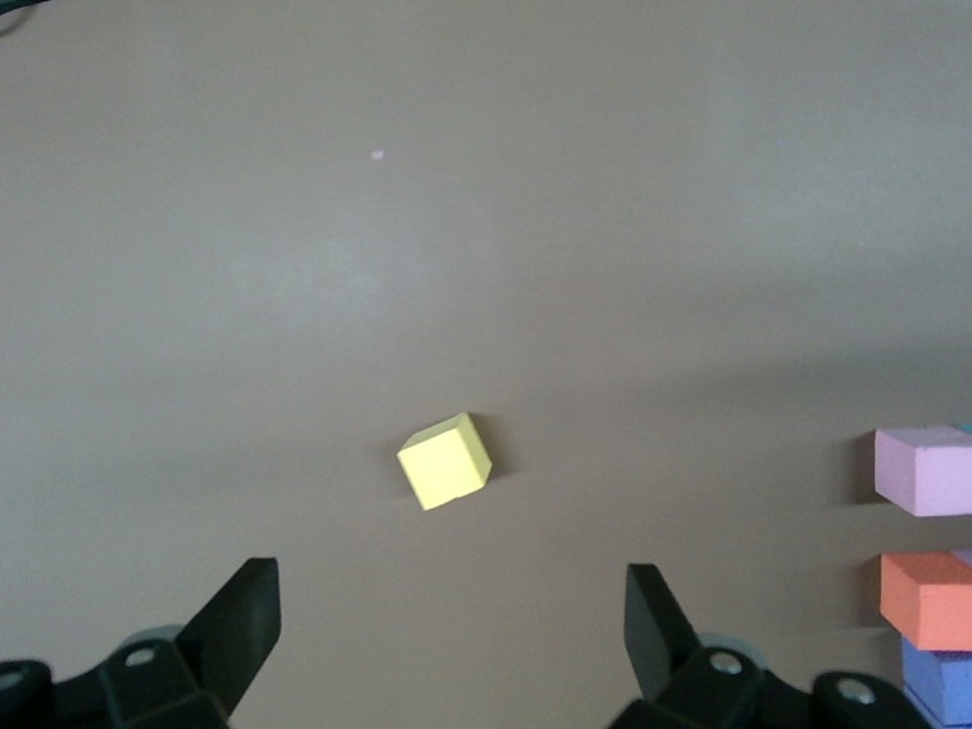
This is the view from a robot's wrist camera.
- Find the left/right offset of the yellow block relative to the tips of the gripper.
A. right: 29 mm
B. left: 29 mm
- B
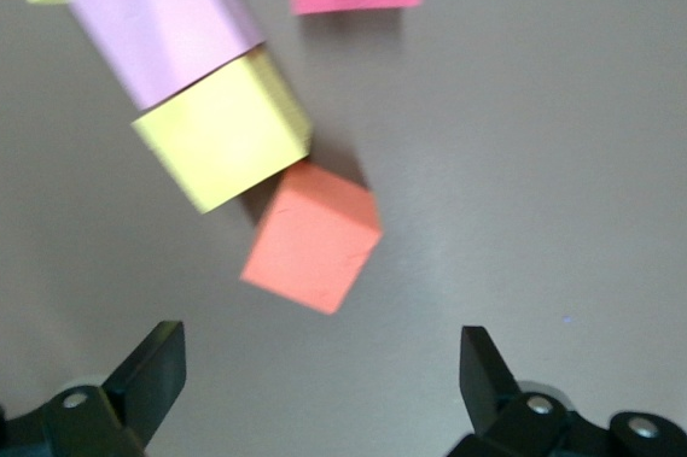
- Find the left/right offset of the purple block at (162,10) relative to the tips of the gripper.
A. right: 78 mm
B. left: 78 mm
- B
